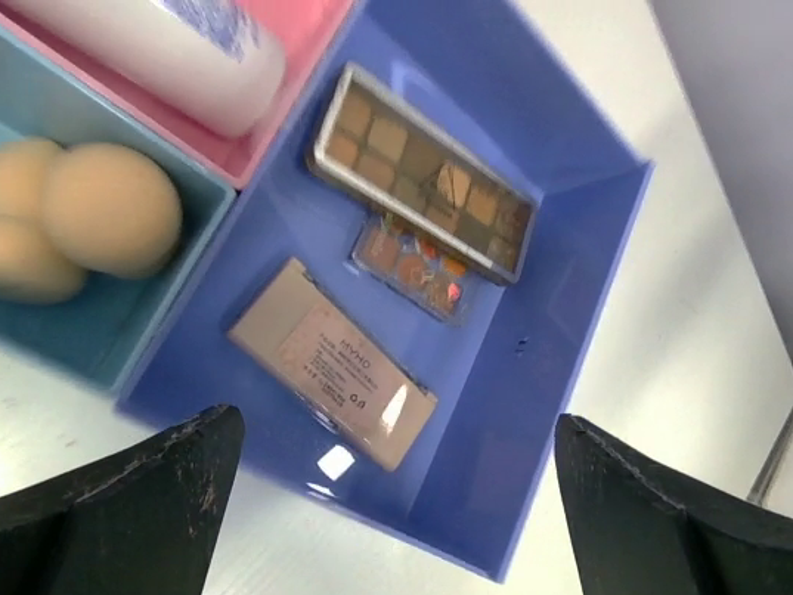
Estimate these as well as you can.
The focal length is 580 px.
Printing this photo line by line beginning at the top, would the multicolour glitter palette @ (406,262) start printing later than the white bottle @ (200,55)?
Answer: yes
Would pulling the white bottle @ (200,55) toward the multicolour glitter palette @ (406,262) mean dragging it to the right in the image?
Answer: yes
For a grab at the centre of this view, which way would the grab be too far relative to the white bottle @ (200,55), right or left?
Answer: right
First claim: the multicolour glitter palette @ (406,262) is closer to the camera than the white bottle @ (200,55). Second claim: the white bottle @ (200,55) is closer to the camera than the multicolour glitter palette @ (406,262). Which should be accepted, the first claim or the second claim?
Answer: the second claim
Starting a slow upward pan at the bottom of the picture, which would a viewer see before the other: the multicolour glitter palette @ (406,262) or the white bottle @ (200,55)?
Answer: the multicolour glitter palette
Considering only the white bottle @ (200,55) and the multicolour glitter palette @ (406,262), is the multicolour glitter palette @ (406,262) in the background or the foreground?
Answer: the background
